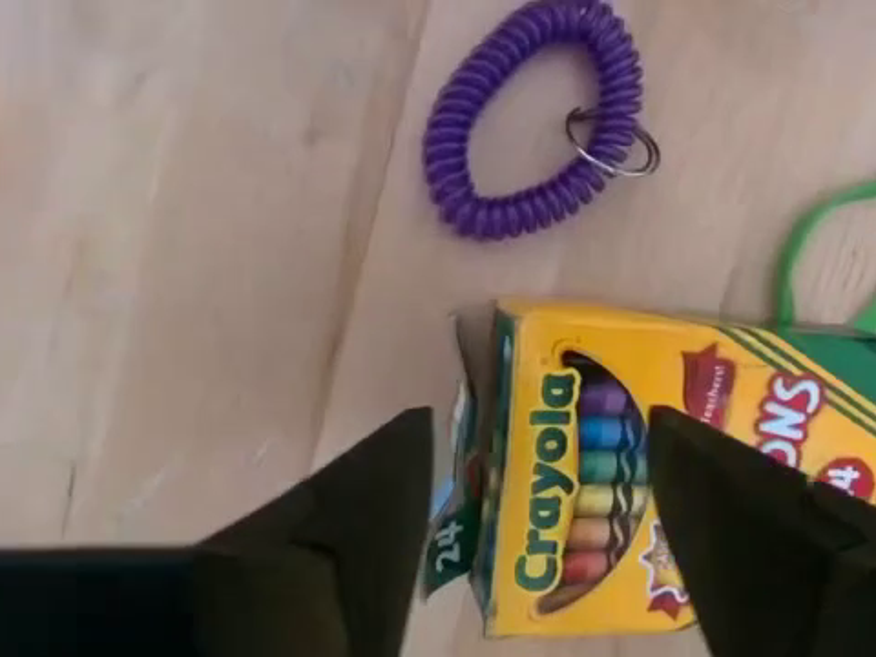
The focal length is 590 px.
[request] Fingertips to the purple coil wristband at pixel [530, 119], what's the distance?
[reply] Measured at the fingertips, my distance to the purple coil wristband at pixel [530, 119] is 7.5 centimetres.
[request] lateral offset of the yellow-green Crayola crayon box at pixel [661, 380] from the gripper fingers?
[reply] Compared with the fingertips, the yellow-green Crayola crayon box at pixel [661, 380] sits off to the side by 2.7 centimetres right.
[request] How far is the yellow-green Crayola crayon box at pixel [661, 380] beyond where the jaws currently end, along the gripper axis?
[reply] Looking down the gripper's axis, the fingertips are behind the yellow-green Crayola crayon box at pixel [661, 380] by 2.2 centimetres.
